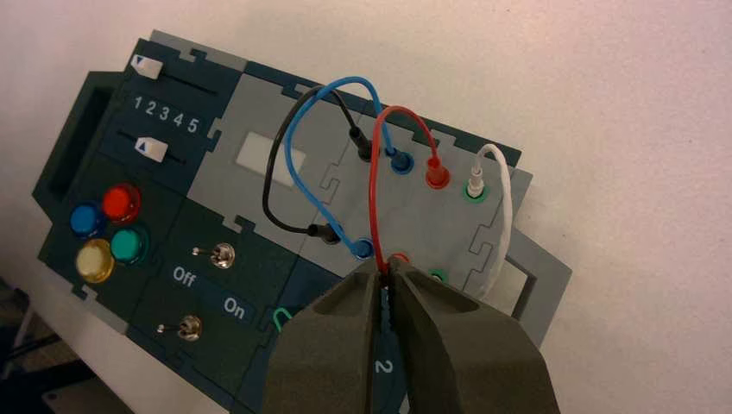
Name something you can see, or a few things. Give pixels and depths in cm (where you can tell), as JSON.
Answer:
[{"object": "toggle switches", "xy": [222, 254], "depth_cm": 24.3}, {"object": "red wire", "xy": [375, 173]}, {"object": "white sliders", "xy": [151, 149], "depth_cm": 26.1}]

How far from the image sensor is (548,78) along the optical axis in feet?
0.956

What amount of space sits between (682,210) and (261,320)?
0.297 metres

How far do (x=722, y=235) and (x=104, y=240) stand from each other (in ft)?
1.443

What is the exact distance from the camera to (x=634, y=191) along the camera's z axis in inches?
10.36

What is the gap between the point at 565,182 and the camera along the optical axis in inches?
10.90

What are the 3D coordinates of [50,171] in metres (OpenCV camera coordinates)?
(-0.260, -0.031, 0.304)

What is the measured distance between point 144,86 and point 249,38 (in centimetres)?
13.2

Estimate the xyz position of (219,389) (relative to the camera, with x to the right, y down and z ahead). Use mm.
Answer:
(-92, 118, 236)

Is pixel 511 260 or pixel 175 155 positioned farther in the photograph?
pixel 175 155

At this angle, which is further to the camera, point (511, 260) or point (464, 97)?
point (464, 97)

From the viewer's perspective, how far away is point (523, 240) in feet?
0.655

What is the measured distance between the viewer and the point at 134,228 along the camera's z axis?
27.0 centimetres

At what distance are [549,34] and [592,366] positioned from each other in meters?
0.257

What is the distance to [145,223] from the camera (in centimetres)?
27.0

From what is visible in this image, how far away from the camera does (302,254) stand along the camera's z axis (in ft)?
0.766

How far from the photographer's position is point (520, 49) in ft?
0.988

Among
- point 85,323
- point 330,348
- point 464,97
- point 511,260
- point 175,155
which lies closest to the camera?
point 330,348
